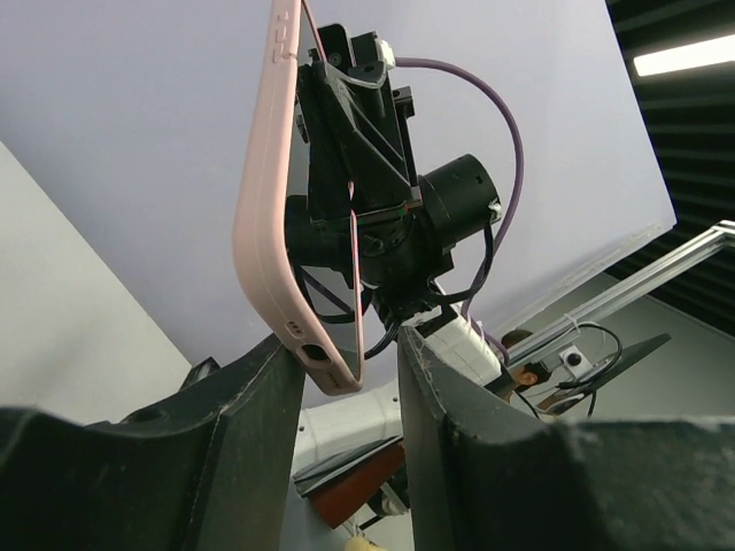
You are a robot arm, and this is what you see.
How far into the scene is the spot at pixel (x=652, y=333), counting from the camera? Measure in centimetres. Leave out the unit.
316.7
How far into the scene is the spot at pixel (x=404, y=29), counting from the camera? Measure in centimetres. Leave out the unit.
71.2
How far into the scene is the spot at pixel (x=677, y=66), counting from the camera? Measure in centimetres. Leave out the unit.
209.0
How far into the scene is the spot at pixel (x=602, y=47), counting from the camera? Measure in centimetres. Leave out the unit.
77.8
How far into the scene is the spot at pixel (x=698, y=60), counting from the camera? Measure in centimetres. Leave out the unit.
197.4
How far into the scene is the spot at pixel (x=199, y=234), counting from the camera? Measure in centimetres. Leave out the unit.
75.0
